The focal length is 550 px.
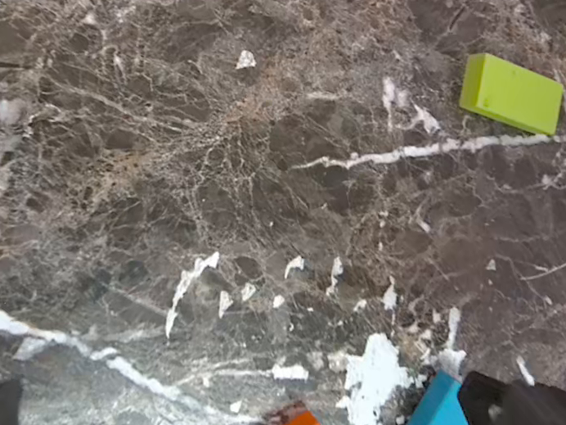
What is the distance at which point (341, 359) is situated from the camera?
31.5cm

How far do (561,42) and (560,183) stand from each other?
84 mm

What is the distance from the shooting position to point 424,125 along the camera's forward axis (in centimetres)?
31.3

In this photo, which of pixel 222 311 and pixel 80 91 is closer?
pixel 80 91

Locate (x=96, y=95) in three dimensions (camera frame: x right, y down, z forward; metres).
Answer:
(-0.086, -0.051, 0.244)

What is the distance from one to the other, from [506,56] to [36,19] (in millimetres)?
265

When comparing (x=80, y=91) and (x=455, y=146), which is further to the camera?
(x=455, y=146)

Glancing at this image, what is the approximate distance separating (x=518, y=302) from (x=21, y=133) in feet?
0.971

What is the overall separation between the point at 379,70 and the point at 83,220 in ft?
0.556

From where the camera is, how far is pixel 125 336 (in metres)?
0.267

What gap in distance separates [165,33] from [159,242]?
0.093 meters

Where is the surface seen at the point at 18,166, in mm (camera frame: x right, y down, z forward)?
(-117, -20, 237)

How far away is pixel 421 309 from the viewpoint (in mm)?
330

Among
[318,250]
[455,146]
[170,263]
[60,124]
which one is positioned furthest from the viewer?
[455,146]

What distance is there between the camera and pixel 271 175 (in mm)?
283

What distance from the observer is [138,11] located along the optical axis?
24.4 centimetres

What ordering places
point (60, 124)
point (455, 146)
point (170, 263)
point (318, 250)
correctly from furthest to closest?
point (455, 146)
point (318, 250)
point (170, 263)
point (60, 124)

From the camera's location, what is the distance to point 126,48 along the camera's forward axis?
245mm

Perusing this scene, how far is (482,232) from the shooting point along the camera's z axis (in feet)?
1.112

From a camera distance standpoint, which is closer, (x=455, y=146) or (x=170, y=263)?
(x=170, y=263)

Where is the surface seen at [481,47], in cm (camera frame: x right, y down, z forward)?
(11.8, -9.3, 32.1)

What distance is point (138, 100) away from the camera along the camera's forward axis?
251mm
